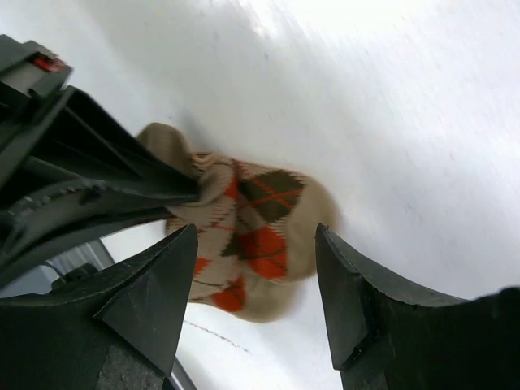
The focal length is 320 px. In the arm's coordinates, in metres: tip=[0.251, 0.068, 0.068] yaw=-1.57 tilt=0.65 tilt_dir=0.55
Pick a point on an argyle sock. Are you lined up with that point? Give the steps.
Argyle sock: at (256, 236)
Spot straight below the gripper: (288, 199)
Error right in the picture ≈ -0.020 m
Error up in the picture ≈ -0.025 m
Picture right, in the arm's axes = (cos(yaw), sin(yaw)) = (cos(-1.57), sin(-1.57)) = (0.001, -1.000)
Picture up, in the arm's axes = (-sin(yaw), cos(yaw)) = (1.000, 0.001)
Move = error right × picture right + error up × picture up = -0.020 × (0.001, -1.000) + (-0.025) × (1.000, 0.001) = (-0.025, 0.020) m
New position = tip + move = (0.251, 0.068) + (-0.025, 0.020) = (0.226, 0.088) m
Distance to move = √((-0.025)² + 0.020²) = 0.032 m
Lined up (within 0.02 m)? 0.032 ≥ 0.02, so no
